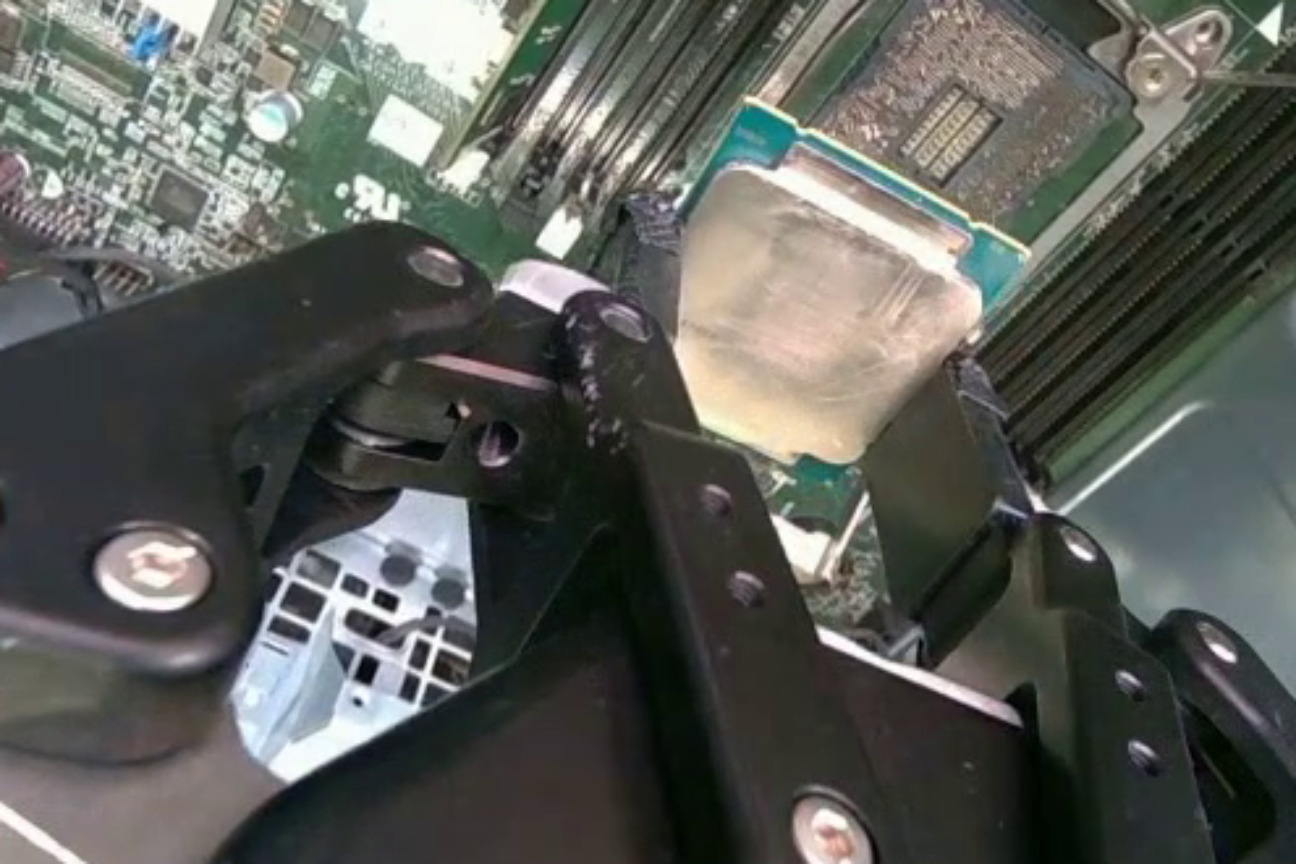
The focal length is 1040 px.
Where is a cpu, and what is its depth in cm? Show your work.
Location: (833, 294)
Endpoints: (682, 233), (930, 370)
Size in the image = sqrt((930 - 682)^2 + (370 - 233)^2) = 283 px
Actual size ≈ 4.1 cm
Depth = focal length * actual size / size in the image = 1040 * 4.1 / 283 = 15.1 cm
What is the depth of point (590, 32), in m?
0.21
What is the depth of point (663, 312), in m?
0.13
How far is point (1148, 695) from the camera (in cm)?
9.4
